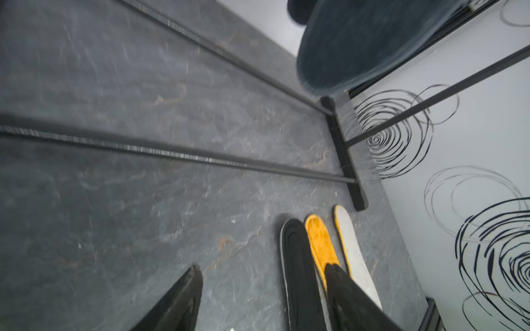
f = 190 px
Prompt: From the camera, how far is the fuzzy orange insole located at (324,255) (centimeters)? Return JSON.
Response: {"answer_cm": 30.8}

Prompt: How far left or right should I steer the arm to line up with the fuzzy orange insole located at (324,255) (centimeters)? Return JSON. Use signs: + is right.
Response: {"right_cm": 10.2}

